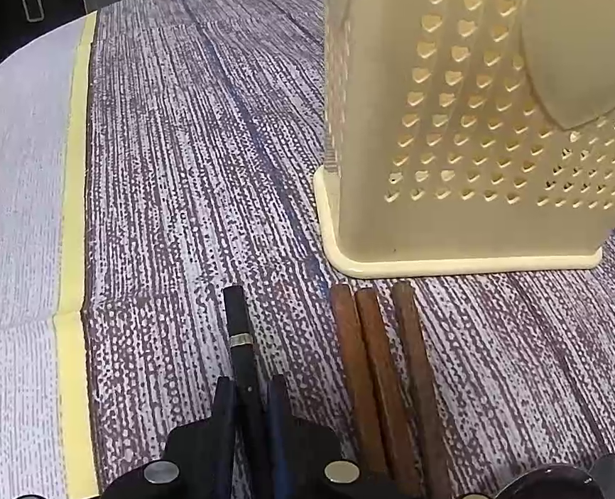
more remote of pixel <589, 221> and pixel <84, 443>: pixel <589, 221>
point-to-point distance pixel <200, 64>–pixel <589, 221>: 24.3 centimeters
pixel <535, 409> z distance from camera: 12.6 centimeters
farther-by pixel <238, 28> vs pixel <200, 64>: 4.3 centimeters
pixel <440, 360> z distance from camera: 13.8 centimeters
range pixel <238, 28> to pixel <535, 409>: 31.7 centimeters
